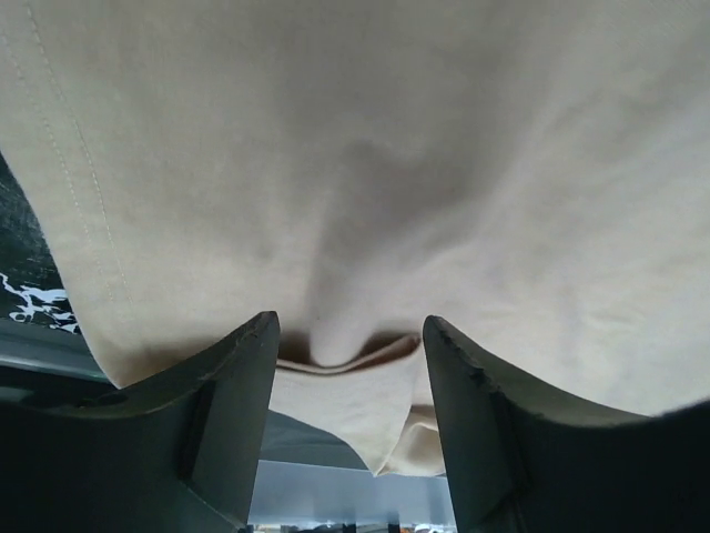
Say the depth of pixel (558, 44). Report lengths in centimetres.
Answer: Close to 10.5 cm.
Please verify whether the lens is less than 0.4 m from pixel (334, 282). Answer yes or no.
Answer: yes
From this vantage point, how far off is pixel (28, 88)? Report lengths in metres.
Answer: It's 0.105 m away.
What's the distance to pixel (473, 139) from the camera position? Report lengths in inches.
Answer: 4.9 in or so.
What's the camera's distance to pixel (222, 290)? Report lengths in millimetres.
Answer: I'd estimate 173 mm.
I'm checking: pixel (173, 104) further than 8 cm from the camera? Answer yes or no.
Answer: yes
